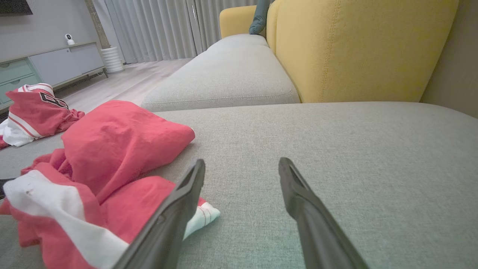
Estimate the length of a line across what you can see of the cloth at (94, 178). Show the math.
Real size ≈ 17.8 cm
Endpoints: (41, 248), (147, 111)
Size in pixels = √((147 − 41)² + (248 − 111)²) = 173 px
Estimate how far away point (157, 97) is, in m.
0.62
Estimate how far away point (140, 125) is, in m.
0.23
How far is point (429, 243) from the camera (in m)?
0.14
